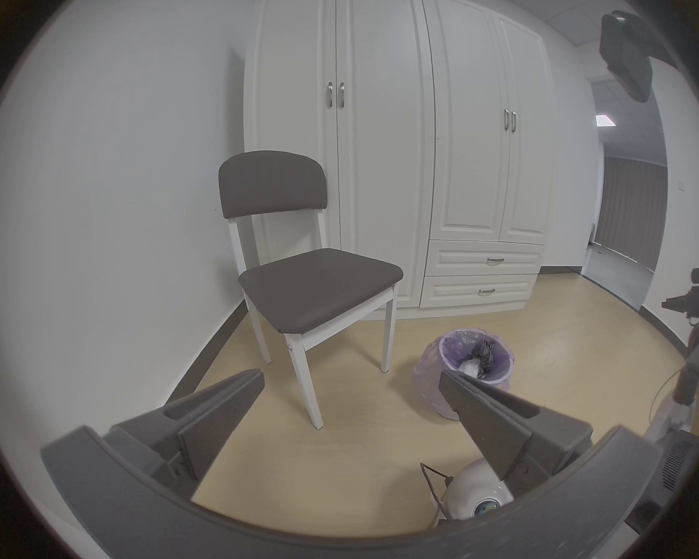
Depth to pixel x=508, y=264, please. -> About 88.1 centimeters.
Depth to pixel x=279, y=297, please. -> About 41.3 centimeters.
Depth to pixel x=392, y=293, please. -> About 56.9 centimeters.
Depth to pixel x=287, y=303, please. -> About 38.7 centimeters.
